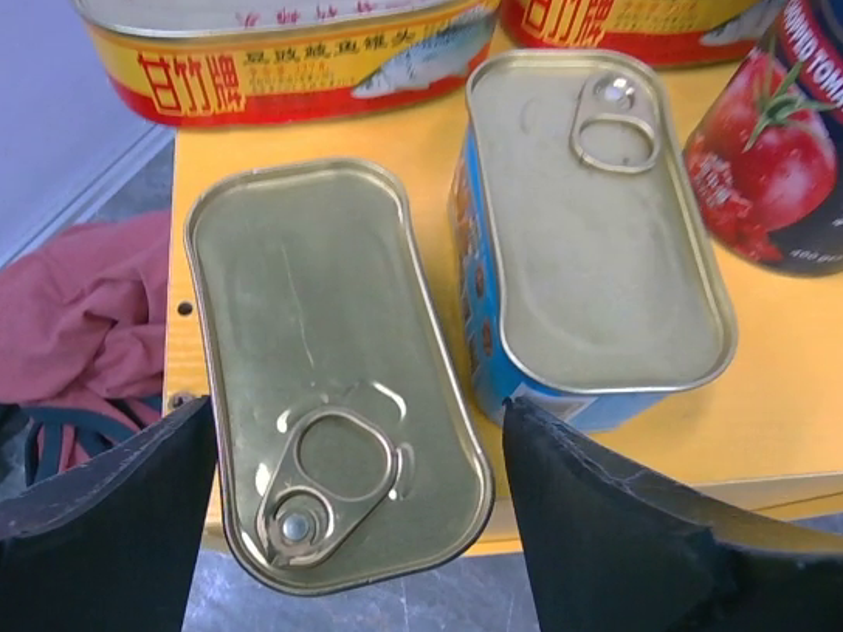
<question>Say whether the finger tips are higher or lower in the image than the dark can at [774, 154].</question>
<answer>lower</answer>
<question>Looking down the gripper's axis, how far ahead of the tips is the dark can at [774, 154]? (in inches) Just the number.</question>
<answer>2.7</answer>
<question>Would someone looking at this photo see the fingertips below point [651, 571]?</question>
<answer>no</answer>
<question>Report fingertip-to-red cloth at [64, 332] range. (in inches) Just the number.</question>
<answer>15.7</answer>
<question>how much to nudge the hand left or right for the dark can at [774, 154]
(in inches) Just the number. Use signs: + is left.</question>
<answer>-4.7</answer>
